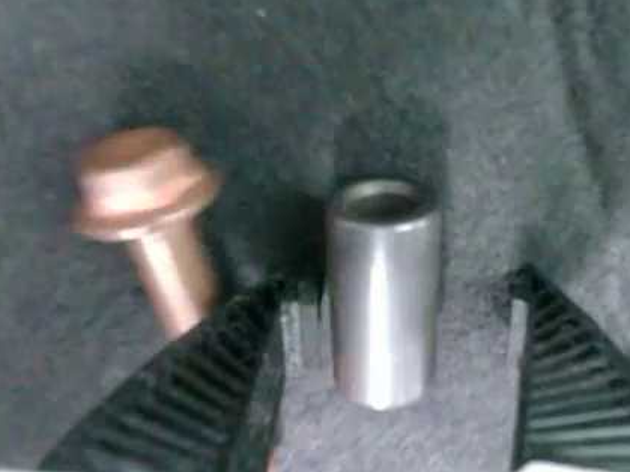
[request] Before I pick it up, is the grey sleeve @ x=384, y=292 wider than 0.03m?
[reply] No.
